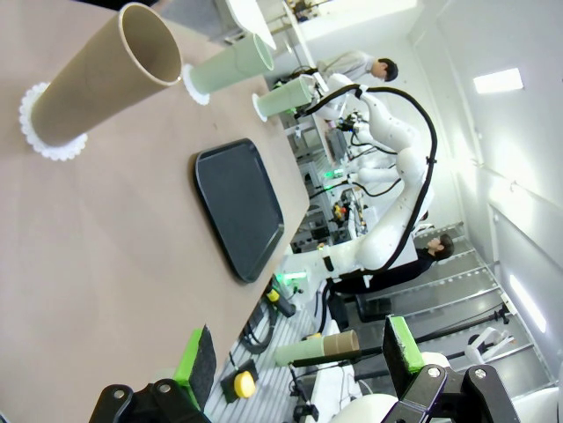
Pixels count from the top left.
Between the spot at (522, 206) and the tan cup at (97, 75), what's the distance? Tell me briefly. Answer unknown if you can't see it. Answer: 3.72 m or so.
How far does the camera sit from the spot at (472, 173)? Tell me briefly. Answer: 3.97 m.
